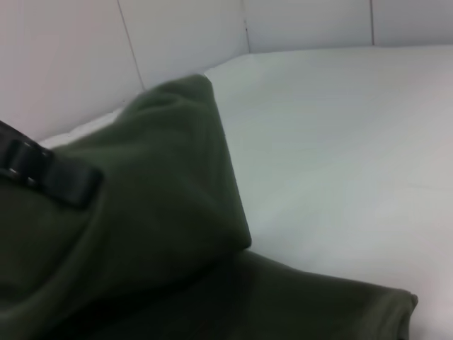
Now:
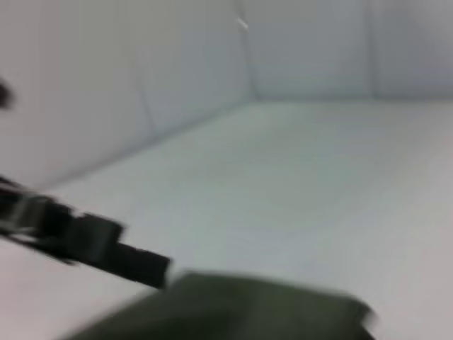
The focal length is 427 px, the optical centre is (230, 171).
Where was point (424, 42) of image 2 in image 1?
out of view
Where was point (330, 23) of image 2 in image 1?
out of view
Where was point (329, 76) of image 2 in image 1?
[322, 21]
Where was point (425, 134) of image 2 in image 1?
[422, 76]
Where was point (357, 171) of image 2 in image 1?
[352, 115]
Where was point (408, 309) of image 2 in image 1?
[406, 246]
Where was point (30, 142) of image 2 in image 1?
[12, 95]
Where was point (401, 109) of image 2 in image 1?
[397, 52]
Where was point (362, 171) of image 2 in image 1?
[357, 114]
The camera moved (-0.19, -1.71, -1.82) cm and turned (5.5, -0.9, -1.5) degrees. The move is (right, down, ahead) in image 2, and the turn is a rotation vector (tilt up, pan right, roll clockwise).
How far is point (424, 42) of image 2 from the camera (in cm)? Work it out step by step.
Match in image 1: out of view, so can't triangulate
Depth by eye ≈ 92.3 cm
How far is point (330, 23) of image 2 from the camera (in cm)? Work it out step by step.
Match in image 1: out of view, so can't triangulate
Depth by eye ≈ 104.9 cm
